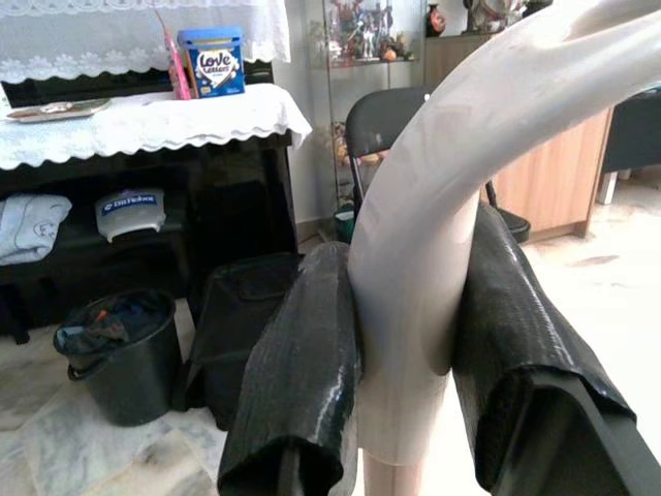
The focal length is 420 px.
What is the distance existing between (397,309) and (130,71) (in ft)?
4.69

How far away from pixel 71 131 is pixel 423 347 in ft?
3.93

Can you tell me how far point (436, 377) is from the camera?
8.5cm

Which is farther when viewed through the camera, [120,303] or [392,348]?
[120,303]

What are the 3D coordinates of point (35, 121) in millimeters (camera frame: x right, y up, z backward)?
(-721, 291, -1019)

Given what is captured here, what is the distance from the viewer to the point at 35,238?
102.3cm

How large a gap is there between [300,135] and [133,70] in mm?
556

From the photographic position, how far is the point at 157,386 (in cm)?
104.3

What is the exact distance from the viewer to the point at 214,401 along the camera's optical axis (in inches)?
39.61

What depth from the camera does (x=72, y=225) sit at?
3.669 ft

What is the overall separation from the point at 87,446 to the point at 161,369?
0.849 feet

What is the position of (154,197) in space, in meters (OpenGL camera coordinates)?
(-0.495, 0.122, -1.169)

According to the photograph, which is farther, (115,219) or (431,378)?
(115,219)

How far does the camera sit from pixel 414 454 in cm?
10.5

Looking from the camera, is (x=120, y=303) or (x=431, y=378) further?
(x=120, y=303)

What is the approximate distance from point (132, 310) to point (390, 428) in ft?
3.66

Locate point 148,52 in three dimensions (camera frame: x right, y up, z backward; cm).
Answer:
(-53.8, 55.3, -122.6)

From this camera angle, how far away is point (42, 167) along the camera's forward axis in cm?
105.0

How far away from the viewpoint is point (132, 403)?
1.03 meters

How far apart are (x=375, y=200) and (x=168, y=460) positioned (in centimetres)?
111.5

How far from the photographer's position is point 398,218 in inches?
2.52
